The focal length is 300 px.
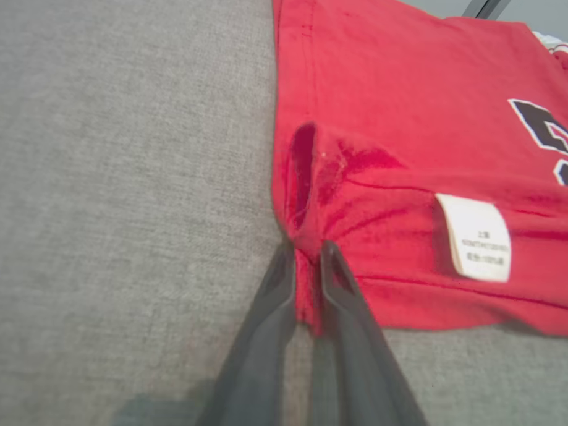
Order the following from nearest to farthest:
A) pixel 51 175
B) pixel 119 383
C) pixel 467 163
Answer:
pixel 119 383, pixel 51 175, pixel 467 163

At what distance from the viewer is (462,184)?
0.371ft

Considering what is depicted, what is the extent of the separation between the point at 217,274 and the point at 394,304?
0.182ft

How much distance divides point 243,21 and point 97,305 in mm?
144

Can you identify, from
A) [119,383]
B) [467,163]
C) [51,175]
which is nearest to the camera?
[119,383]

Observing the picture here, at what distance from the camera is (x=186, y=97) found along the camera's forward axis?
0.12 m

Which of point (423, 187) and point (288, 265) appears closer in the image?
point (288, 265)

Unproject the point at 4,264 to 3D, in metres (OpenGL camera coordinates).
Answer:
(-0.071, -0.013, -0.079)

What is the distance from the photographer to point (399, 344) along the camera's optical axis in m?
0.09

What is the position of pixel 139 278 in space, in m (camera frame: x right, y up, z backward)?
(-0.039, -0.018, -0.084)

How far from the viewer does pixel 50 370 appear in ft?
0.23

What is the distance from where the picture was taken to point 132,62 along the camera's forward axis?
0.12 meters

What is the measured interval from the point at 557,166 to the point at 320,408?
169 mm

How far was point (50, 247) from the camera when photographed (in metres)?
0.08

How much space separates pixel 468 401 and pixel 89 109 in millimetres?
157

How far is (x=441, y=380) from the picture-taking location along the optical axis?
0.283ft

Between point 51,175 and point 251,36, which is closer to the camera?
point 51,175

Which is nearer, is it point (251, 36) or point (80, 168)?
point (80, 168)

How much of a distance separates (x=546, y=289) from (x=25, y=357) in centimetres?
15.8

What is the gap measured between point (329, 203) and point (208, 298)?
48 mm

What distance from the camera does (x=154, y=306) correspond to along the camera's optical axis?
81mm

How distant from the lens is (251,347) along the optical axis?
64mm

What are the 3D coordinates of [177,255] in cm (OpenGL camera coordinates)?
(-3.0, -1.2, -8.9)
